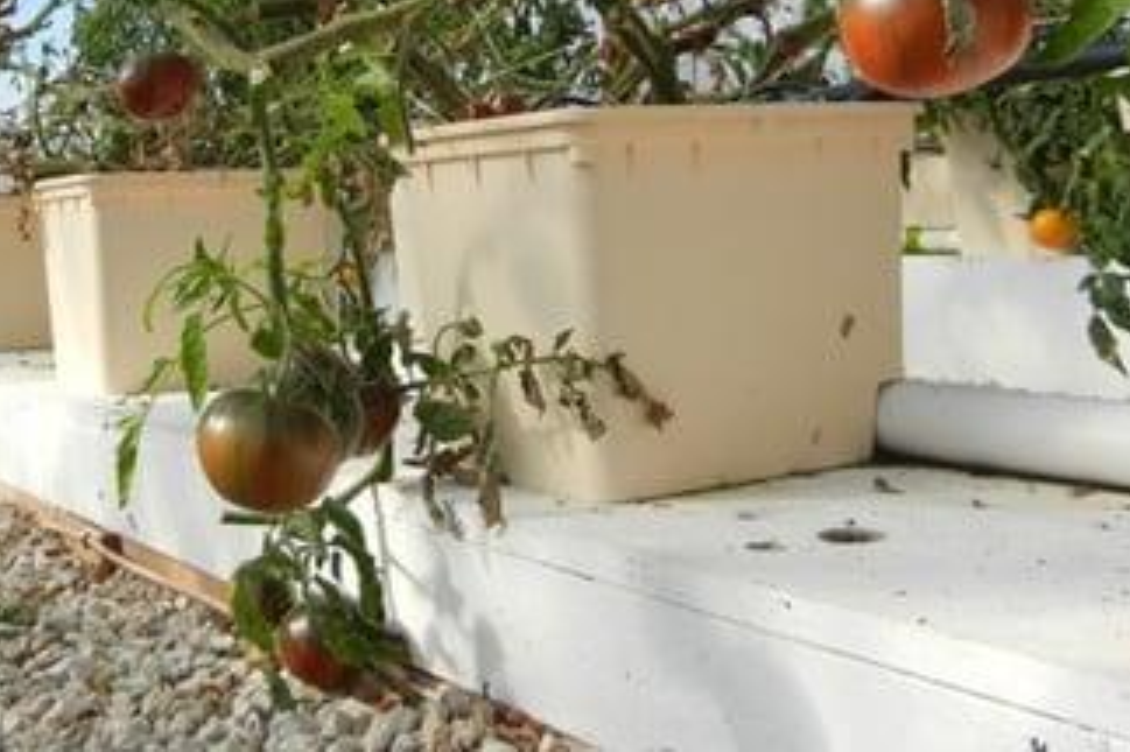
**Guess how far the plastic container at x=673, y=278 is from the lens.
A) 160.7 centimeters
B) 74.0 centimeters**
A

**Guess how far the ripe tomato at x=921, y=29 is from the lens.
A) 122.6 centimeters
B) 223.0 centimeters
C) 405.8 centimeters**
A

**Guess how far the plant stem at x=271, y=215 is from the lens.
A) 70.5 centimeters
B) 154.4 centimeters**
B

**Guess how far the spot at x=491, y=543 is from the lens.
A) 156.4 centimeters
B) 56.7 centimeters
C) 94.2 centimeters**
A

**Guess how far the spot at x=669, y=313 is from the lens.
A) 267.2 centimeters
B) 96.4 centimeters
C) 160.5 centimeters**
C

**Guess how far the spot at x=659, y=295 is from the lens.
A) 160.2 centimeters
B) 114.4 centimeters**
A

